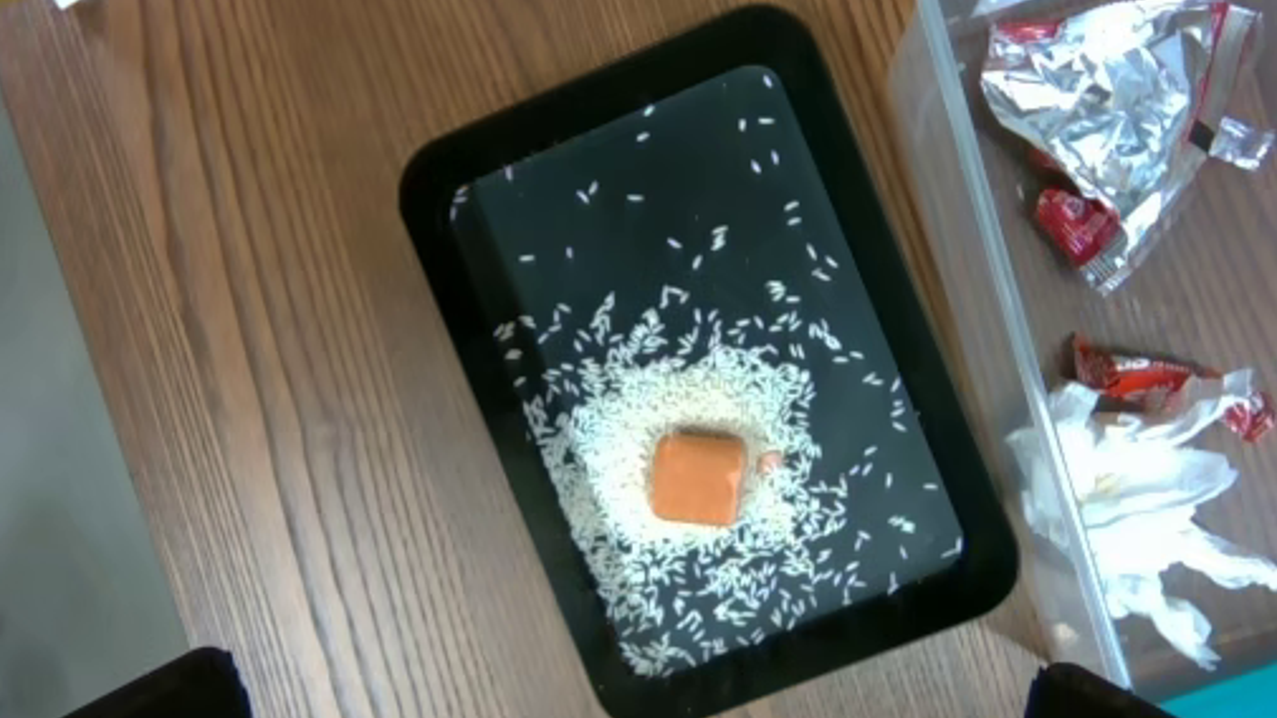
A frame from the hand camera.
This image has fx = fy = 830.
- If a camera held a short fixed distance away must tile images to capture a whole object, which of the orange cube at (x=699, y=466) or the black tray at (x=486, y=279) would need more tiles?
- the black tray
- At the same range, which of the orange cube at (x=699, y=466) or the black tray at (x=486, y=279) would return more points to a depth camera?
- the black tray
